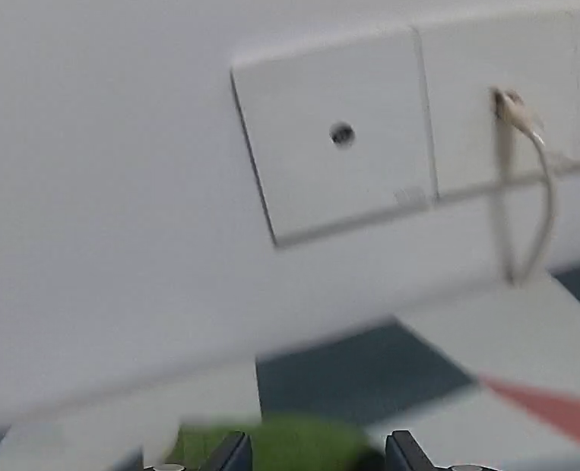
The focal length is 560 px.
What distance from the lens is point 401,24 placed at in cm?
25.6

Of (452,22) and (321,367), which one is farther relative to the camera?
(321,367)

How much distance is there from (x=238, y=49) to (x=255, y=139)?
0.044 meters

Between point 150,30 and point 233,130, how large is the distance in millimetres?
62

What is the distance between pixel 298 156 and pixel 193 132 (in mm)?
52

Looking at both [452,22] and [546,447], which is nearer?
[546,447]

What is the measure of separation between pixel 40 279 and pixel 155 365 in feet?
0.276

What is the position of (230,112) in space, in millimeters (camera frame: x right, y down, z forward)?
(-28, -58, 264)

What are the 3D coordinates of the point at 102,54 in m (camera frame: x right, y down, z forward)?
(-0.085, -0.084, 0.242)

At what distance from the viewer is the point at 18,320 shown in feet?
0.961

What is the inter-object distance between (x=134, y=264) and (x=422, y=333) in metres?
0.158

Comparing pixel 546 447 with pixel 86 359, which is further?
pixel 86 359

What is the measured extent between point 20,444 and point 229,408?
13.2cm

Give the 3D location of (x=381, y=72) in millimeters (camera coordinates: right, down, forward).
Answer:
(43, -79, 264)

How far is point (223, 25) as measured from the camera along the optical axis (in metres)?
0.245

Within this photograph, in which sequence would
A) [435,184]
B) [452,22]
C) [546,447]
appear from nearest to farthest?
[546,447], [452,22], [435,184]

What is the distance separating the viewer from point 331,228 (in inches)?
11.74

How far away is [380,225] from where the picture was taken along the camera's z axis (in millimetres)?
302

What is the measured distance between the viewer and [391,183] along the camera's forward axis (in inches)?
11.48

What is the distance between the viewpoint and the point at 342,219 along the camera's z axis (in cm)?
29.7

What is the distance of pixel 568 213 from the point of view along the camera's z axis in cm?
31.7

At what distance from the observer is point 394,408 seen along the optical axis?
0.262 metres

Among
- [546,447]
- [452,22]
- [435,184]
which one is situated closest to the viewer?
[546,447]
